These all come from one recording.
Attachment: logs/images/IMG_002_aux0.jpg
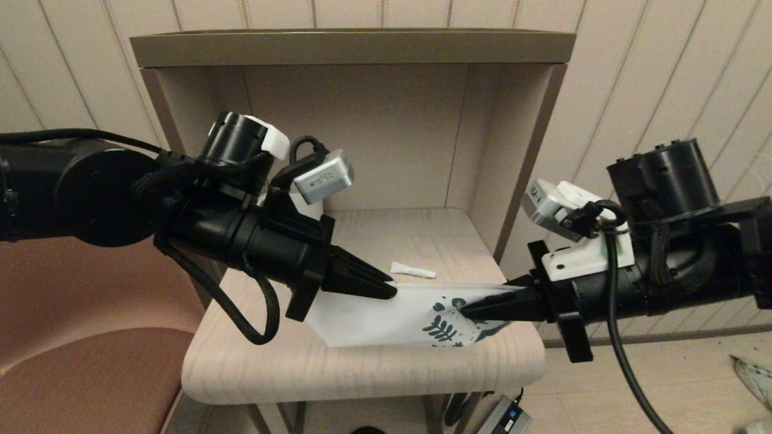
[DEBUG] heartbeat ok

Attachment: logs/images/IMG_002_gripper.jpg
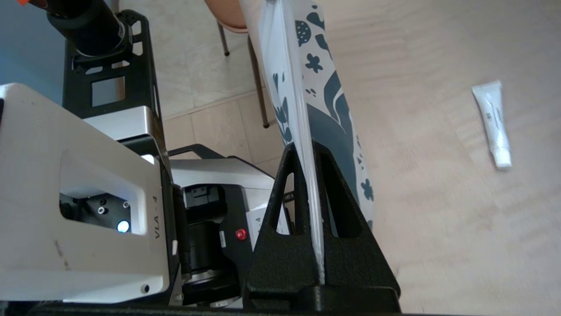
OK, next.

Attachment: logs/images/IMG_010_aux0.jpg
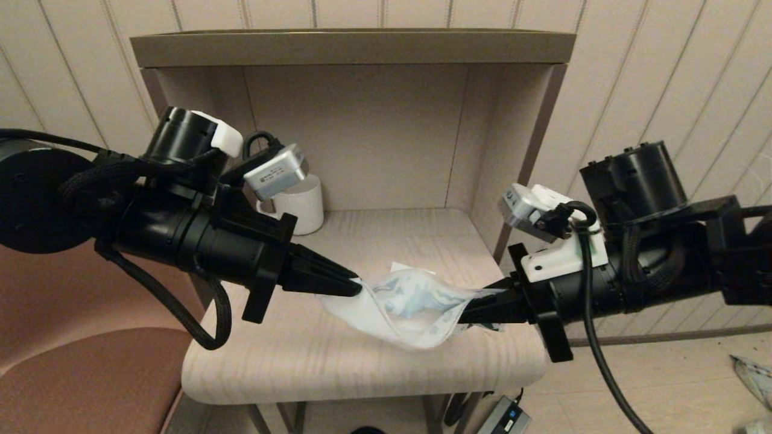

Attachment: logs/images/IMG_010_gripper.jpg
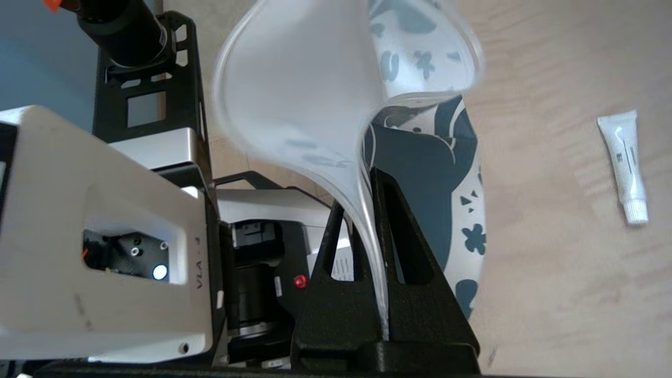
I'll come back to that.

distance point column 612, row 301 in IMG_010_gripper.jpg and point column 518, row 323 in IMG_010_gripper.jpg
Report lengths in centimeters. 5.3
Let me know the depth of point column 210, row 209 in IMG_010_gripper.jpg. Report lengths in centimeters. 45.5
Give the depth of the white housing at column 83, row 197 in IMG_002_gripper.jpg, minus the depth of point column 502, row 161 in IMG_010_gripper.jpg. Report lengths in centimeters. 20.9
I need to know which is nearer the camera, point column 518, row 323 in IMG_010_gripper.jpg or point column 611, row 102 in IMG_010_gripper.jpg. point column 518, row 323 in IMG_010_gripper.jpg
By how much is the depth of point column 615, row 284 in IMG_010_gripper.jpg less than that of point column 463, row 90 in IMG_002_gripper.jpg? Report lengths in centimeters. 4.6
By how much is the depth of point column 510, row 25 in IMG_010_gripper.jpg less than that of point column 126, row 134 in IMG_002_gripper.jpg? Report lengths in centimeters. 18.2
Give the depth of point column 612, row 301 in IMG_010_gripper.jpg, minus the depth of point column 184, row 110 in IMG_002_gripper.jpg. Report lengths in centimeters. -101.6
